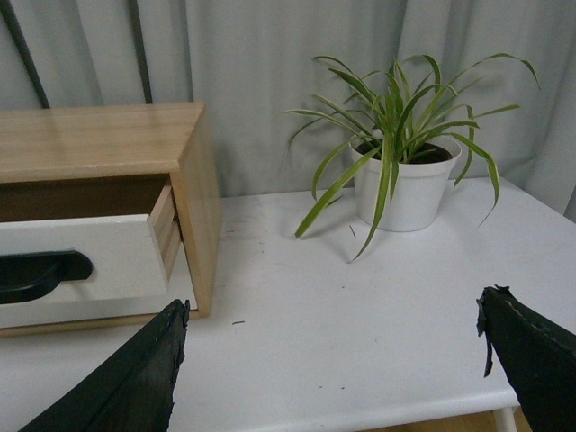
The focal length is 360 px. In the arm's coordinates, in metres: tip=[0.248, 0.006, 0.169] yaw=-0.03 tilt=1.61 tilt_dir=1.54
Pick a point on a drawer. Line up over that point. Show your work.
Drawer: at (119, 220)
Going straight down, the gripper lands: below the picture
Error right in the picture ~ -0.139 m
Error up in the picture ~ 0.161 m
Picture right, in the arm's axes = (cos(yaw), sin(yaw)) = (cos(-0.03), sin(-0.03)) = (1.000, -0.030)
Picture up, in the arm's axes = (-sin(yaw), cos(yaw)) = (0.030, 1.000)
Move = error right * picture right + error up * picture up = -0.139 * (1.000, -0.030) + 0.161 * (0.030, 1.000) = (-0.134, 0.165) m
Goal = tip + move = (0.248, 0.006) + (-0.134, 0.165) = (0.114, 0.171) m
Length of the move = sqrt((-0.134)**2 + 0.165**2) = 0.213 m
Lined up already (within 0.02 m)? 0.213 >= 0.02, so no
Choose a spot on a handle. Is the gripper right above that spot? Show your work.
Handle: at (31, 276)
Going straight down, the gripper lands: below the picture
Error right in the picture ~ -0.202 m
Error up in the picture ~ 0.135 m
Picture right, in the arm's axes = (cos(yaw), sin(yaw)) = (cos(-0.03), sin(-0.03)) = (1.000, -0.030)
Picture up, in the arm's axes = (-sin(yaw), cos(yaw)) = (0.030, 1.000)
Move = error right * picture right + error up * picture up = -0.202 * (1.000, -0.030) + 0.135 * (0.030, 1.000) = (-0.198, 0.141) m
Goal = tip + move = (0.248, 0.006) + (-0.198, 0.141) = (0.050, 0.147) m
Length of the move = sqrt((-0.198)**2 + 0.141**2) = 0.243 m
Lined up (within 0.02 m)? 0.243 >= 0.02, so no
